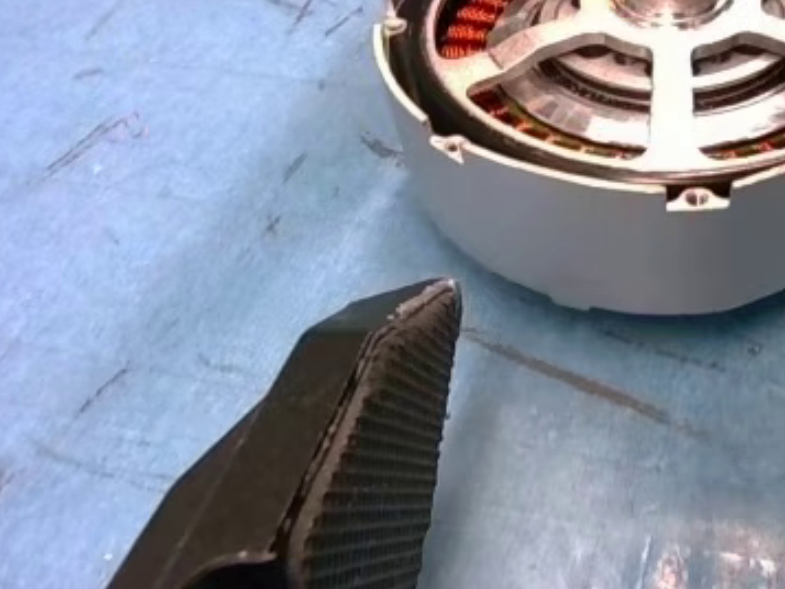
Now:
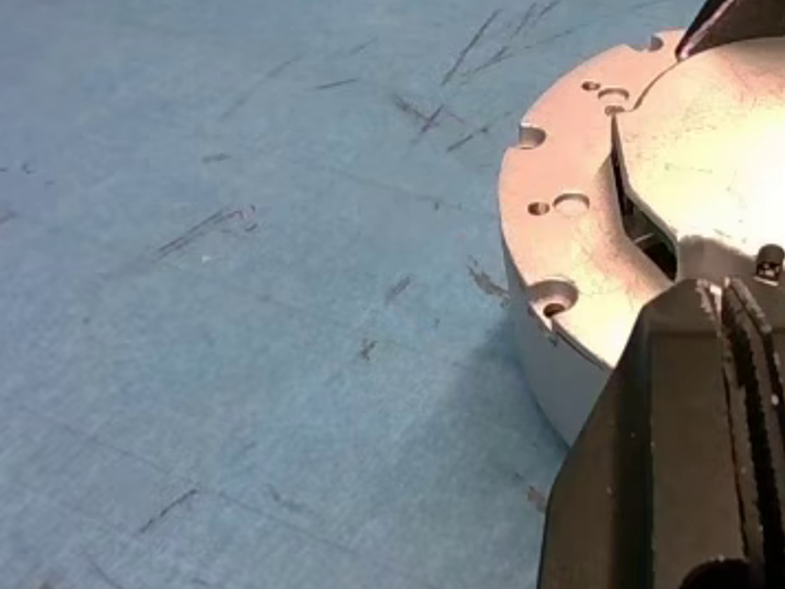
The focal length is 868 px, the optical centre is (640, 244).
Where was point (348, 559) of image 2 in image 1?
hidden
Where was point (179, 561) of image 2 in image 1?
[122, 430]
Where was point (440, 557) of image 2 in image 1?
hidden
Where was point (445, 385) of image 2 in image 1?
[352, 243]
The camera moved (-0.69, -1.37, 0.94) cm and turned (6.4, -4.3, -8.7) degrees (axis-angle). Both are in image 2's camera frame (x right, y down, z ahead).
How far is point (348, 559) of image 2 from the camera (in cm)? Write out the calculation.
Same point in image 1: hidden, so can't triangulate
Depth by eye ≈ 12.0 cm
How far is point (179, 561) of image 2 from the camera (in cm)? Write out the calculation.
Same point in image 1: (122, 430)
Lens distortion: small
Without the rotation = (122, 430) rotated by (-6.4, 4.3, 8.7) degrees = (166, 448)
Disparity in y = 448 - 561 = -113 px
Pixels from centre = 448 - 244 = 204 px
Depth = (focal length * move down - pixels from centre * move ahead) / disparity = (868 * (-1.37) - 204 * 0.94) / (-113) = (-1189.16 - 191.76) / (-113) = -1380.92 / (-113) = 12.2 cm
